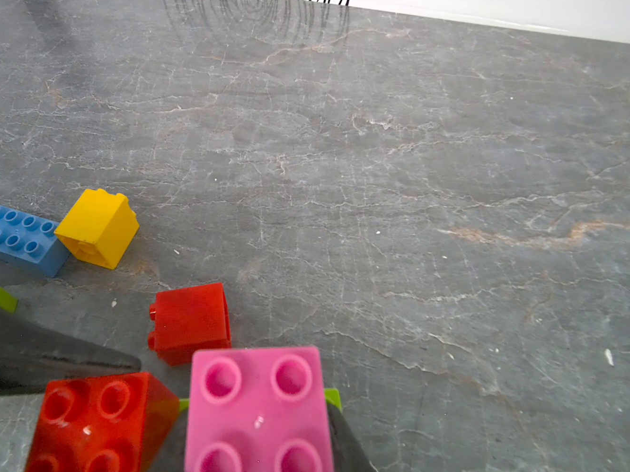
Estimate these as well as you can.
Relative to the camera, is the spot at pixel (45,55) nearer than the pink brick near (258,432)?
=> No
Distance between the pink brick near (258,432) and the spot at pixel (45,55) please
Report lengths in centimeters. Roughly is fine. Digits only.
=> 49
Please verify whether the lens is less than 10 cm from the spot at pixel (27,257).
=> No
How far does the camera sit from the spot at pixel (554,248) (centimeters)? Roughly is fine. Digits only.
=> 26
